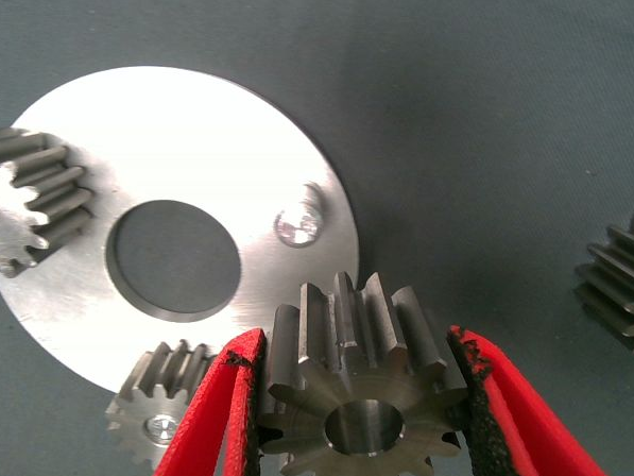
What is the true 3D distance from the spot at (474, 452) to the spot at (256, 415)? (in centimetres)
=> 4.2 centimetres.
What is the true 3D distance from the spot at (105, 281) to the spot at (127, 225)? (in centimetres)
=> 2.3 centimetres.
What is the true 3D distance from the spot at (142, 338) to the spot at (350, 471)? (in centimetres)
=> 11.6 centimetres.
What's the depth of the spot at (381, 457) in this frame? (in centimetres)
=> 8.3 centimetres.
Depth estimate for the spot at (350, 471), please. (in centimetres)
=> 8.4 centimetres.
